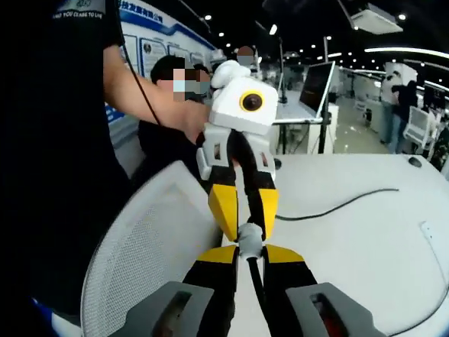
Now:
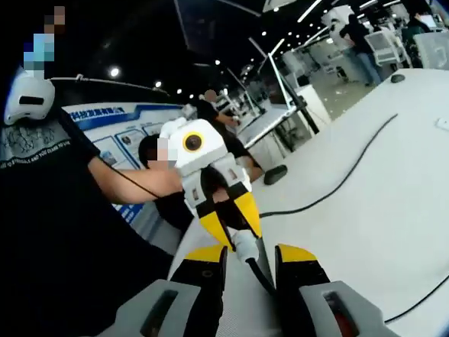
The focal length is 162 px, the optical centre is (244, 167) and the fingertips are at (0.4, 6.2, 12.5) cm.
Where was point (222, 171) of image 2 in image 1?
[254, 149]
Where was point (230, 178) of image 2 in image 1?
[261, 162]
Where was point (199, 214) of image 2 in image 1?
[214, 177]
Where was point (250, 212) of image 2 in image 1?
[270, 211]
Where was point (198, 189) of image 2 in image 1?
[222, 149]
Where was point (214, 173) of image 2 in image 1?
[244, 143]
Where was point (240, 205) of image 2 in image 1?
[263, 198]
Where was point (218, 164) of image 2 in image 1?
[253, 139]
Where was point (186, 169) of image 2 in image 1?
[221, 119]
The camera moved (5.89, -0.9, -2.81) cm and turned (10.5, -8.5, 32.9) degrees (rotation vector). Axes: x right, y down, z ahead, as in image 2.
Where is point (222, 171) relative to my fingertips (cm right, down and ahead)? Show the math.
Match in image 1: (254, 149)
Lens distortion: small
Corrected for the turn = (254, 149) rotated by (-10.5, 8.5, -32.9) degrees = (274, 168)
Shift in x = 274 - 222 = 52 px
Pixels from centre = 274 - 244 = 30 px
Depth = (focal length * move right - pixels from centre * move ahead) / shift = (162 * 5.89 - 30 * (-2.81)) / 52 = (954.18 - (-84.3)) / 52 = 1038.48 / 52 = 20.0 cm
Right of the camera = (x - centre x) * depth / focal length = (222 - 244) * 20.0 / 162 = -2.7 cm
Down from the camera = (y - centre y) * depth / focal length = (171 - 167) * 20.0 / 162 = 0.5 cm
Offset = (right, down, depth) - fingertips = (-2.7, 0.5, 20.0) - (0.4, 6.2, 12.5) = (-3.1, -5.7, 7.5) cm
If I closed now, would that point be between the fingertips? no
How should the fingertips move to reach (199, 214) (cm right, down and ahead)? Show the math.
Match in image 1: (214, 177)
Lens distortion: small
Corrected for the turn = (214, 177) rotated by (-10.5, 8.5, -32.9) degrees = (255, 214)
Shift in x = 255 - 199 = 56 px
Pixels from centre = 255 - 244 = 11 px
Depth = (focal length * move right - pixels from centre * move ahead) / shift = (162 * 5.89 - 11 * (-2.81)) / 56 = (954.18 - (-30.91)) / 56 = 985.09 / 56 = 17.6 cm
Right of the camera: about -5.2 cm
Down from the camera: about 5.4 cm
Offset = (right, down, depth) - fingertips = (-5.2, 5.4, 17.6) - (0.4, 6.2, 12.5) = (-5.6, -0.8, 5.1) cm
If I closed now, would that point be between the fingertips? no
